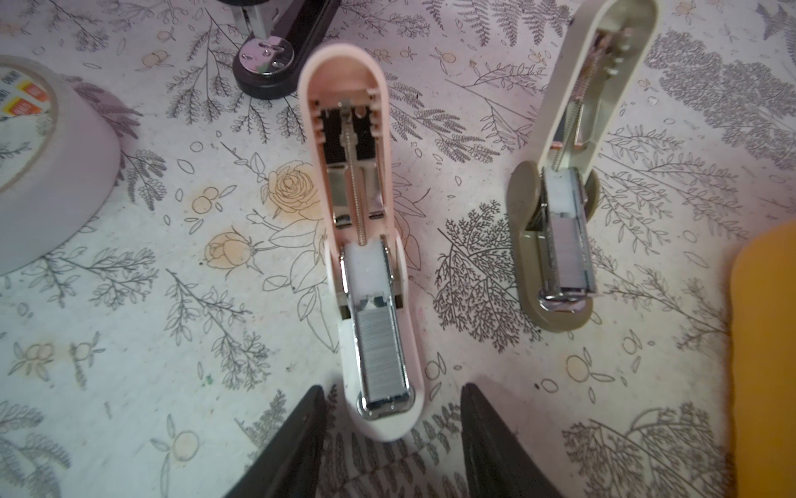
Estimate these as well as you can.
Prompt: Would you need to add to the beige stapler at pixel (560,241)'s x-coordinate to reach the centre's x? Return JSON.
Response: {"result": "no"}

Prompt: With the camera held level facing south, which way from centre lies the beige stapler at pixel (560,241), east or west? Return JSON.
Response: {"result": "west"}

